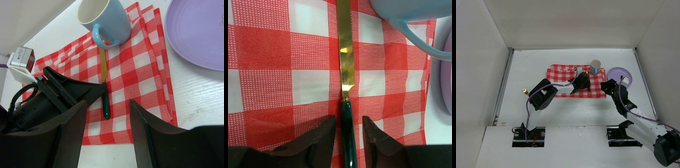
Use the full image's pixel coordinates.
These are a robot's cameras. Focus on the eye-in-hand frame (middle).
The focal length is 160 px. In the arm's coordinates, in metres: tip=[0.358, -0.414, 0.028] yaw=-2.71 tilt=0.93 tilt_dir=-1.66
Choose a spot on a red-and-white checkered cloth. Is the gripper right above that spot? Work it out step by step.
Red-and-white checkered cloth: pixel (266, 62)
Spot straight below the gripper: (350, 118)
Gap right in the picture ≈ -0.065 m
Gap up in the picture ≈ 0.048 m
Picture right, in the arm's axes = (cos(yaw), sin(yaw)) = (cos(-2.71), sin(-2.71)) = (-0.908, -0.418)
Picture up, in the arm's axes = (-sin(yaw), cos(yaw)) = (0.418, -0.908)
Move = gap right × picture right + gap up × picture up = -0.065 × (-0.908, -0.418) + 0.048 × (0.418, -0.908) = (0.079, -0.016) m
Goal = tip + move = (0.358, -0.414) + (0.079, -0.016) = (0.437, -0.430) m
Distance to move = √(0.079² + (-0.016)²) = 0.081 m
Lined up (within 0.02 m)? 0.081 ≥ 0.02, so no
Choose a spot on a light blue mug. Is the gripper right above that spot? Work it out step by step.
Light blue mug: pixel (417, 12)
Spot straight below the gripper: (350, 118)
Gap right in the picture ≈ 0.041 m
Gap up in the picture ≈ 0.089 m
Picture right, in the arm's axes = (cos(yaw), sin(yaw)) = (cos(-2.71), sin(-2.71)) = (-0.908, -0.418)
Picture up, in the arm's axes = (-sin(yaw), cos(yaw)) = (0.418, -0.908)
Move = gap right × picture right + gap up × picture up = 0.041 × (-0.908, -0.418) + 0.089 × (0.418, -0.908) = (0.000, -0.098) m
Goal = tip + move = (0.358, -0.414) + (0.000, -0.098) = (0.358, -0.512) m
Distance to move = √(0.000² + (-0.098)²) = 0.098 m
Lined up (within 0.02 m)? 0.098 ≥ 0.02, so no
